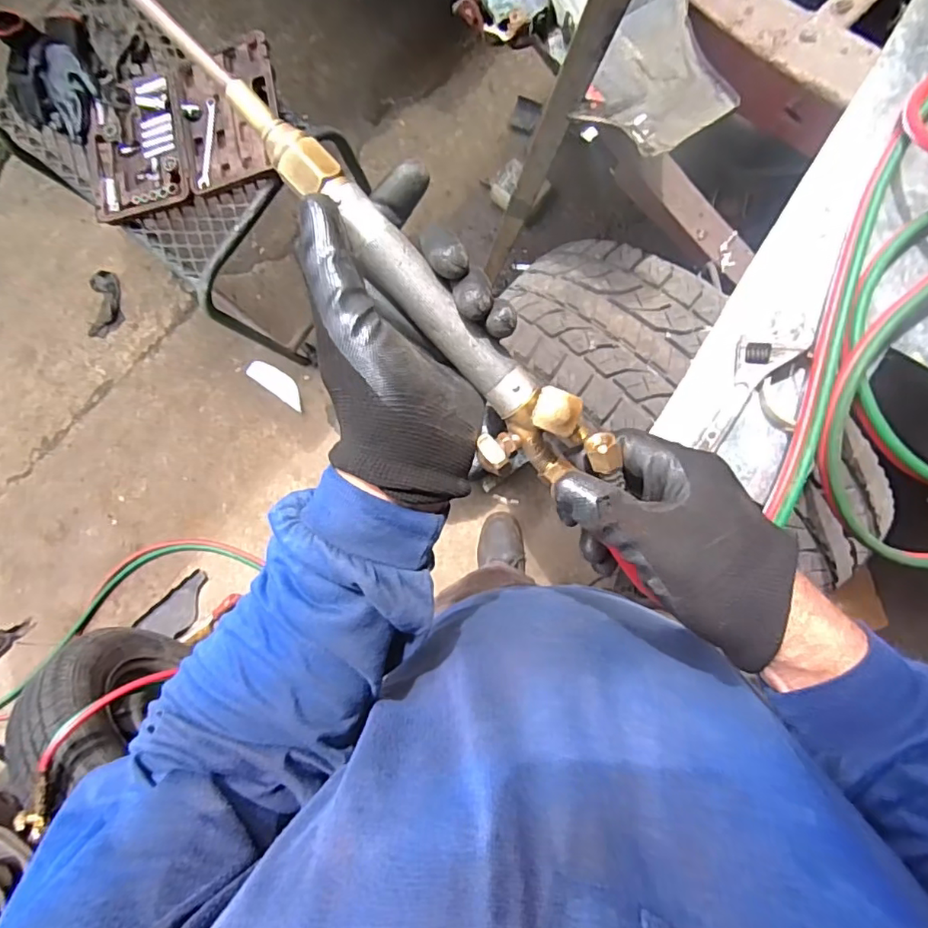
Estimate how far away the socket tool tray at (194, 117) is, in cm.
105.2
